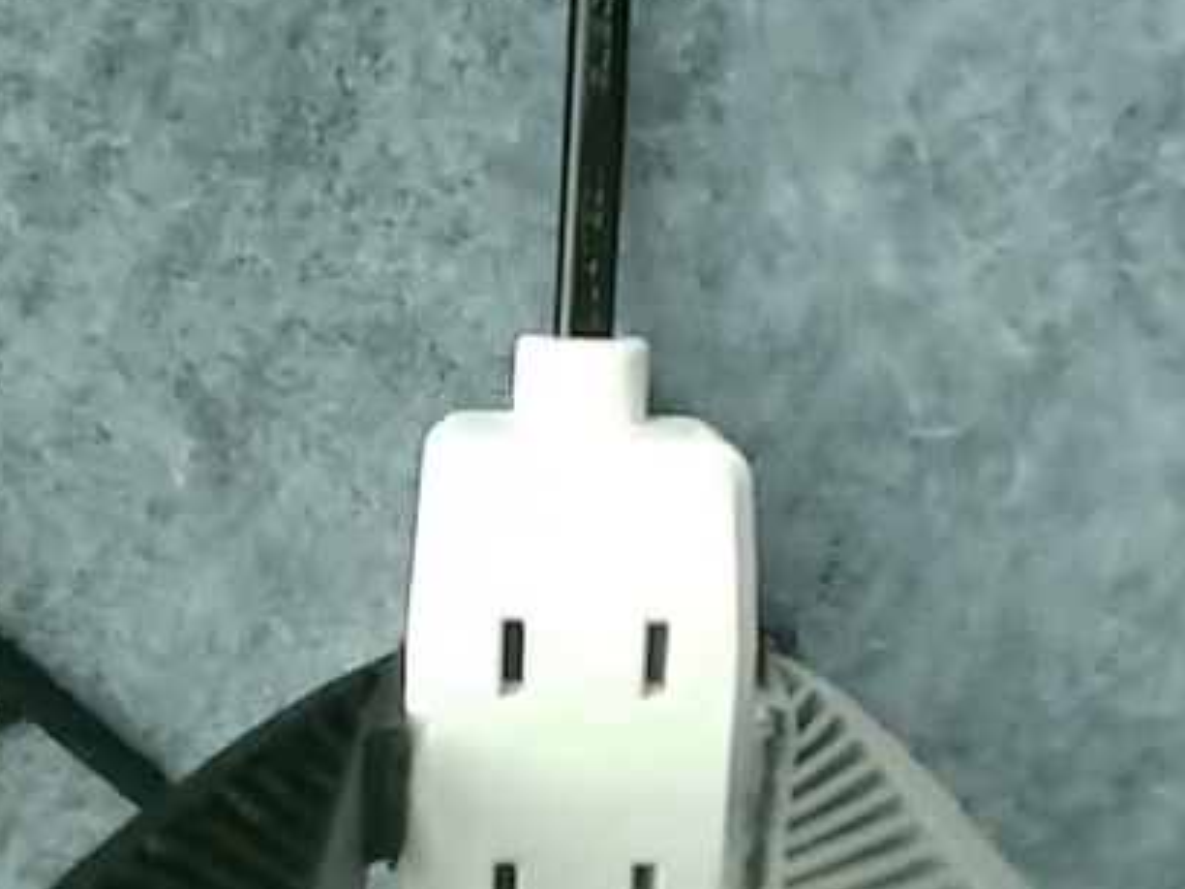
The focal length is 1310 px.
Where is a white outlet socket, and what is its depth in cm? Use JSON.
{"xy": [576, 521], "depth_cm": 11.1}
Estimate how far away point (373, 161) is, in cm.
12.5
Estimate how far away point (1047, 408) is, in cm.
12.2
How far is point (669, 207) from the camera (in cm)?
12.2
